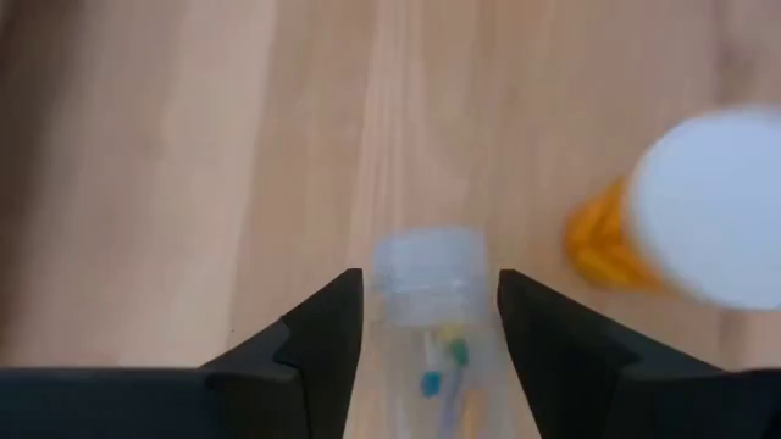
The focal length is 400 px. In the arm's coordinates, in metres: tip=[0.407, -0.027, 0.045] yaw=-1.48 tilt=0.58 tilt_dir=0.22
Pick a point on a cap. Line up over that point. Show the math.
Cap: at (426, 259)
Going straight down, the gripper lands at: (430, 297)
Offset right in the picture: about -0.001 m
Offset up in the picture: about 0.015 m
Picture right, in the arm's axes = (cos(yaw), sin(yaw)) = (cos(-1.48), sin(-1.48)) = (0.091, -0.996)
Picture up, in the arm's axes = (-sin(yaw), cos(yaw)) = (0.996, 0.091)
Move = offset right * picture right + offset up * picture up = -0.001 * (0.091, -0.996) + 0.015 * (0.996, 0.091) = (0.015, 0.002) m
Target = tip + move = (0.407, -0.027) + (0.015, 0.002) = (0.422, -0.025) m
Length of the move = sqrt(0.015^2 + 0.002^2) = 0.015 m
Already lined up (within 0.02 m)? 0.015 < 0.02, so yes
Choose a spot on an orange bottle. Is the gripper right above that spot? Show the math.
Orange bottle: at (683, 220)
Going straight down, the gripper lands at: (430, 297)
Offset right in the picture: about 0.054 m
Offset up in the picture: about 0.013 m
Picture right, in the arm's axes = (cos(yaw), sin(yaw)) = (cos(-1.48), sin(-1.48)) = (0.091, -0.996)
Picture up, in the arm's axes = (-sin(yaw), cos(yaw)) = (0.996, 0.091)
Move = offset right * picture right + offset up * picture up = 0.054 * (0.091, -0.996) + 0.013 * (0.996, 0.091) = (0.018, -0.053) m
Target = tip + move = (0.407, -0.027) + (0.018, -0.053) = (0.425, -0.080) m
Length of the move = sqrt(0.018^2 + (-0.053)^2) = 0.056 m
Lined up (within 0.02 m)? 0.056 >= 0.02, so no
